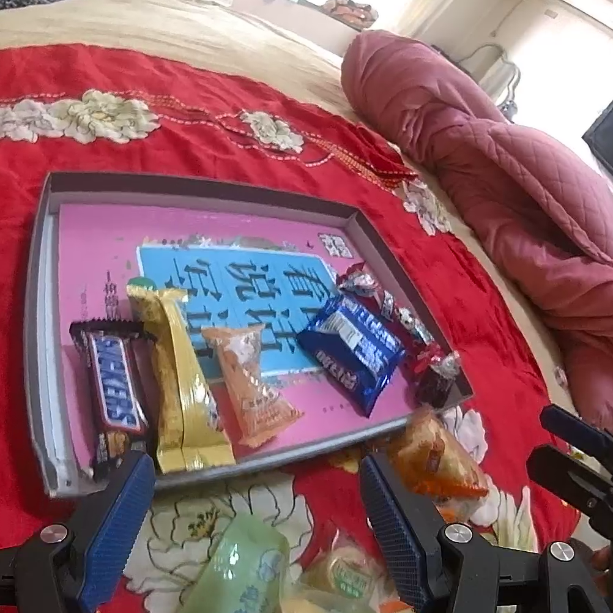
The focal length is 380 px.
Where should a highlight box go to cover the yellow bar, right or left? Left
If you guide a person facing the camera toward the grey tray at (x=37, y=320) by clock directions, with 12 straight ahead, is it closer to 3 o'clock or 9 o'clock? 3 o'clock
If pixels are streamed from the bottom row upward, does the yellow bar arrive after the green packet at (x=241, y=592)? Yes
Pushing the yellow bar in a straight line until it touches the blue packet at (x=351, y=353): which way does the yellow bar travel in the camera's view, left or right? Right
Would a depth camera at this viewpoint give the green packet at (x=241, y=592) a lesser depth reading than the blue packet at (x=351, y=353)? Yes
Which border of the frame, left or right, lies furthest from the grey tray at (x=37, y=320)? Right
